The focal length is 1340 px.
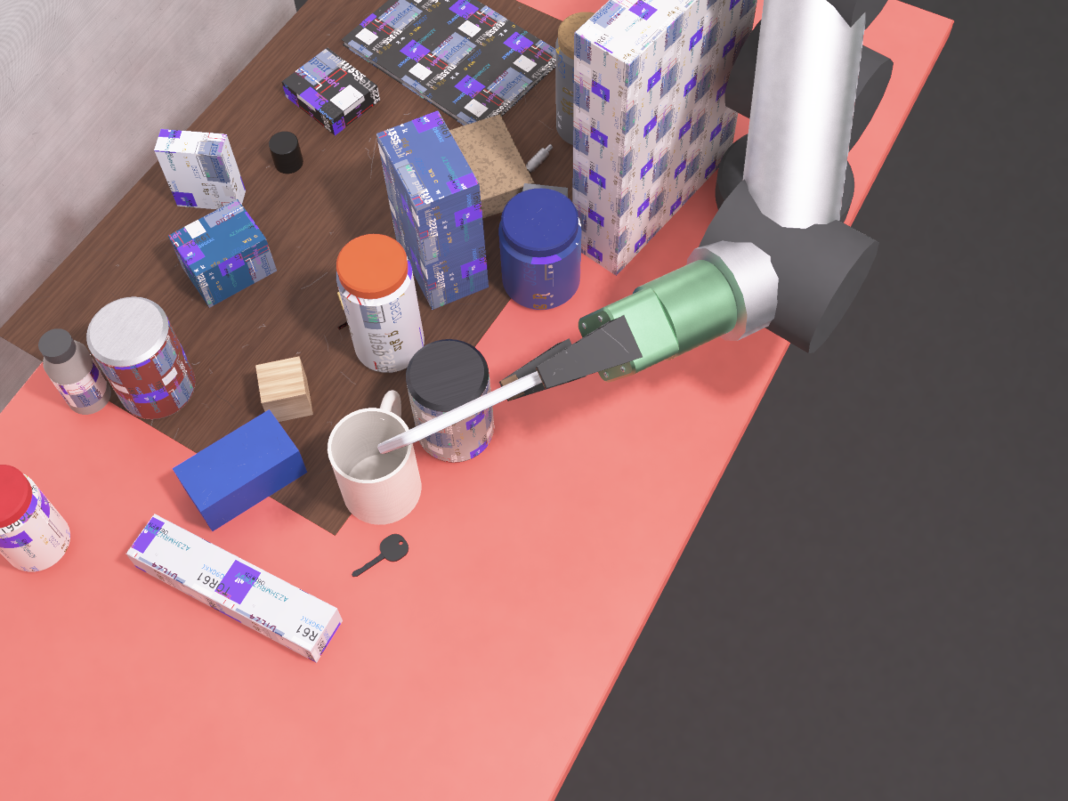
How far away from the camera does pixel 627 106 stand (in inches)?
44.83

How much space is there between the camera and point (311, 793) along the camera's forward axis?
1122 mm

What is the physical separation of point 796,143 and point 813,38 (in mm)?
81

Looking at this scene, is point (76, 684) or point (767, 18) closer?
point (767, 18)

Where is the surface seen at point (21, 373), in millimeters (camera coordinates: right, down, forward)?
(-726, -38, 1900)

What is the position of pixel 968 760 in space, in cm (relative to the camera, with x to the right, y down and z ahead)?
(66.8, 55.3, 206.1)

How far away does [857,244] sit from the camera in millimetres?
1064

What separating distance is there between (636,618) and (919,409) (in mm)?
1314

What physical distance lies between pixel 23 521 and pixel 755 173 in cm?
68.0

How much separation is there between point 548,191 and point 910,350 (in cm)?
131.2

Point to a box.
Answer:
(331, 91)

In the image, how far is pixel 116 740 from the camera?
3.762 ft

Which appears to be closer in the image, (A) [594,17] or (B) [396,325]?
(A) [594,17]

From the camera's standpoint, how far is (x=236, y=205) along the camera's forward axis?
134.2 cm

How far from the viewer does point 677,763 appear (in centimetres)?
206.7

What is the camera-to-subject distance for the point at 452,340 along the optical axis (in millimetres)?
1203

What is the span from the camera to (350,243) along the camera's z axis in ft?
3.970

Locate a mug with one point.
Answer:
(369, 464)

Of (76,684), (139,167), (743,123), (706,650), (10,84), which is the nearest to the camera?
(76,684)
